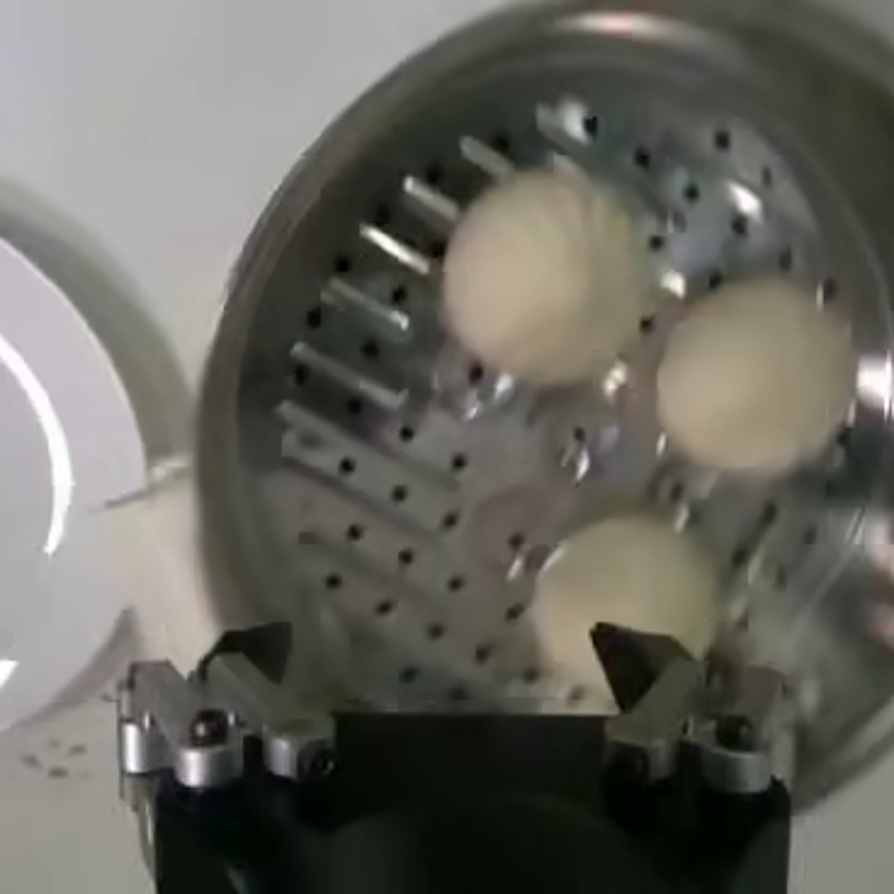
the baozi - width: 8 centimeters
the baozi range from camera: 26 centimeters
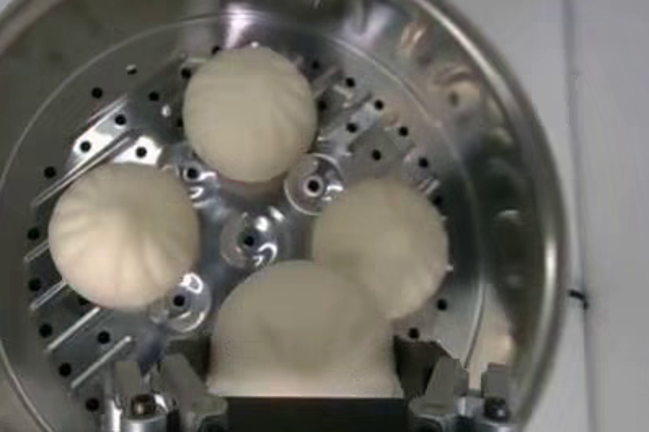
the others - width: 7 centimeters
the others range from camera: 28 centimeters
